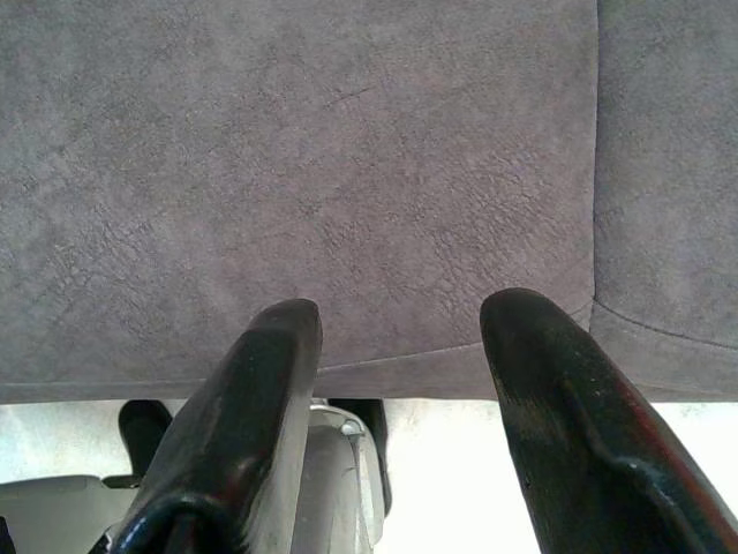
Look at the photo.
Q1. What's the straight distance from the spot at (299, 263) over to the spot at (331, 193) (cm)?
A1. 3.6 centimeters

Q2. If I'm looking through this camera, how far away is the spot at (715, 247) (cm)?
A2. 21.3 centimeters

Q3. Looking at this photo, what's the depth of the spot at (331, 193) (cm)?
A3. 20.5 centimeters

